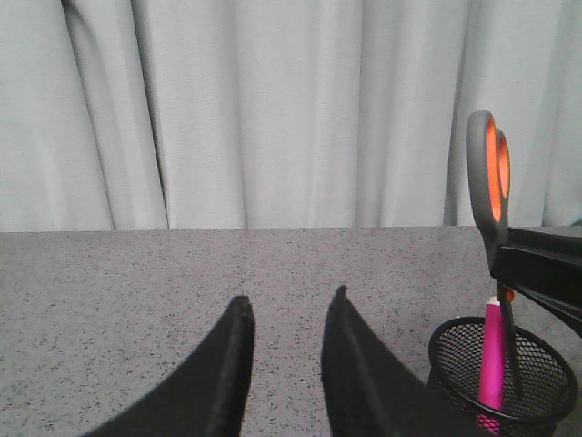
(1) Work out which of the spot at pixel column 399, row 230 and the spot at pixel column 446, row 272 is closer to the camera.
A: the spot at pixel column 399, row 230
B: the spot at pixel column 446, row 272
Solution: B
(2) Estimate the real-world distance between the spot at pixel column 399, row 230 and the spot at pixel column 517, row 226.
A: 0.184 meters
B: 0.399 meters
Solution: A
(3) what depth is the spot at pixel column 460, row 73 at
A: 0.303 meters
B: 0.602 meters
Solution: B
